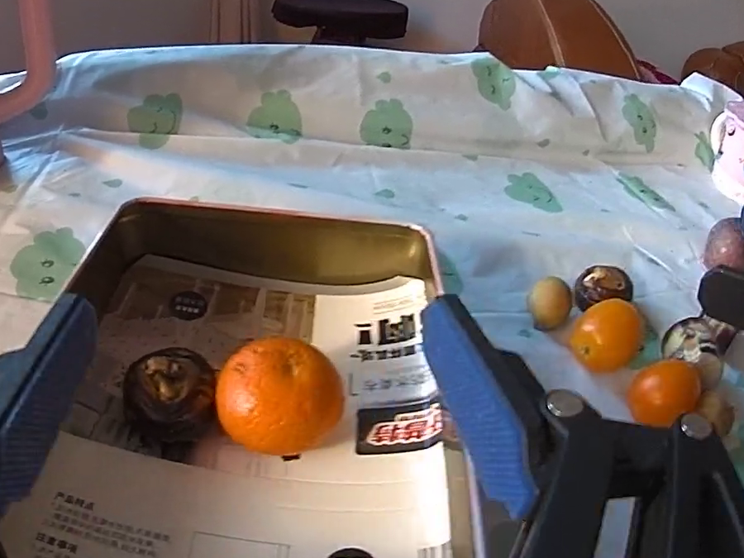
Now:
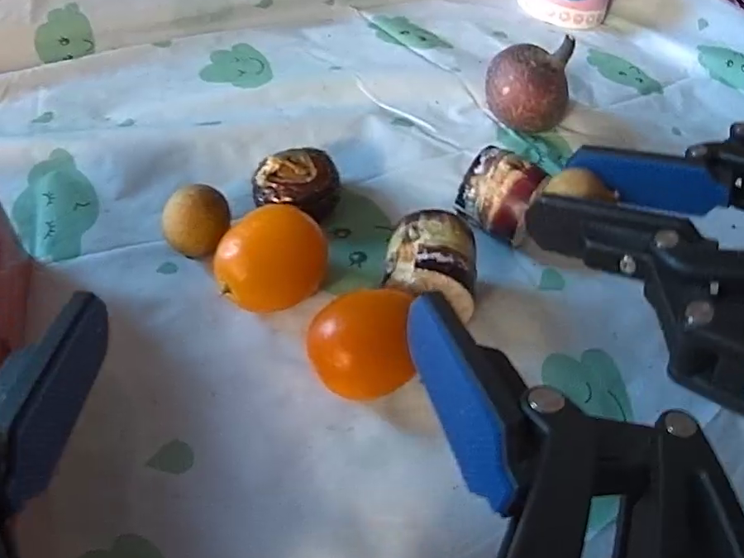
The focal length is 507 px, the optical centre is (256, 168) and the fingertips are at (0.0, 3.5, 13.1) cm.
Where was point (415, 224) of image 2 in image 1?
[688, 326]
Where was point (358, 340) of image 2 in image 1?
[668, 389]
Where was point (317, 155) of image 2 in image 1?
[622, 273]
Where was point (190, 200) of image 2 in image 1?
[557, 286]
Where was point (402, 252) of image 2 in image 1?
[685, 344]
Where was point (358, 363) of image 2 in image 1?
[665, 402]
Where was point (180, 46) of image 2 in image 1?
[484, 163]
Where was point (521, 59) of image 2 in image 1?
[736, 229]
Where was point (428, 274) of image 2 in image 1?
[708, 355]
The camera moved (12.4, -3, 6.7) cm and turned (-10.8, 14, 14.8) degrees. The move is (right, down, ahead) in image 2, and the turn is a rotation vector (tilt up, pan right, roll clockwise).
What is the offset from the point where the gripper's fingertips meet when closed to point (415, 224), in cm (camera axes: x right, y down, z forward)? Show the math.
In image 1: (688, 326)
Lens distortion: too large to triangulate
Estimated depth ≈ 16.2 cm
Right of the camera ≈ 5.3 cm
Down from the camera ≈ 1.9 cm
From the fingertips = (right, down, depth) - fingertips = (5.3, 1.9, 16.2) - (0.0, 3.5, 13.1) = (5.3, -1.6, 3.1) cm
Would the fingertips close on that exact spot? no
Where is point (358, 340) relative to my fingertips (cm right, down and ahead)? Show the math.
In image 1: (668, 389)
Lens distortion: too large to triangulate
Estimated depth ≈ 13.1 cm
Right of the camera ≈ 2.8 cm
Down from the camera ≈ 4.7 cm
From the fingertips = (right, down, depth) - fingertips = (2.8, 4.7, 13.1) - (0.0, 3.5, 13.1) = (2.8, 1.2, 0.0) cm
Would the fingertips close on that exact spot? maybe
